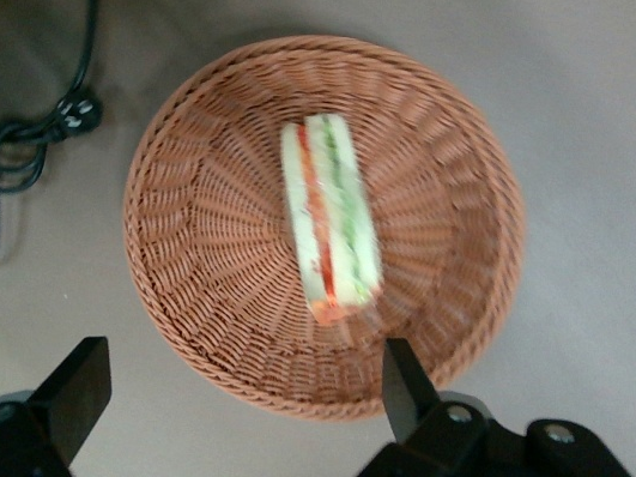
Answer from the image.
**From the wrist camera view, how far is the basket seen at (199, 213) from the fingertips?
(1) 9.7 inches
(2) 4.9 inches**
1

**From the tips of the fingers, how far forward along the approach axis is the sandwich?
(1) 5.3 inches
(2) 3.0 inches**
1

**Does the sandwich lie on the left-hand or right-hand side of the gripper?
(1) left
(2) right**
2

**you need to point at the sandwich - up or down in your camera picture?
(1) down
(2) up**
2

